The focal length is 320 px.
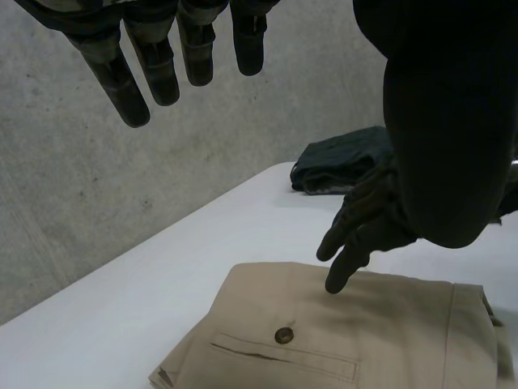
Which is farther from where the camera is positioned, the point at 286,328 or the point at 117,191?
the point at 117,191

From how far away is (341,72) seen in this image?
1253mm

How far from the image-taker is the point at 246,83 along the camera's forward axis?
0.92m

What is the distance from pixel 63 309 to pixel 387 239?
1.797 feet

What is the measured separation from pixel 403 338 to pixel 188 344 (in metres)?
0.20

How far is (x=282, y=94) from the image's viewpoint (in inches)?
40.33

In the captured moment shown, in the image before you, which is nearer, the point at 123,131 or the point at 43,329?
the point at 43,329

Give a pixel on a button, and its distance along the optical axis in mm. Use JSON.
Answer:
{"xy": [283, 334], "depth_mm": 285}

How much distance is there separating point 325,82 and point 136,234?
86.7cm

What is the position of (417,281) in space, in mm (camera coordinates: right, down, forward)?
(147, 79, 294)

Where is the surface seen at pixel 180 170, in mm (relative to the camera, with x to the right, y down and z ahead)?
(-195, -65, 779)

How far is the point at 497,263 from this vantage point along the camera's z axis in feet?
1.07

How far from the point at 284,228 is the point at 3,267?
493 mm

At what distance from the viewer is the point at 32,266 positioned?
1.891 feet

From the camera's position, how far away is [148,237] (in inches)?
28.64

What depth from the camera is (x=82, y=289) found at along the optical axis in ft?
1.89

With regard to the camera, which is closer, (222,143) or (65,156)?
(65,156)

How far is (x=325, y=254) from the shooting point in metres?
0.26
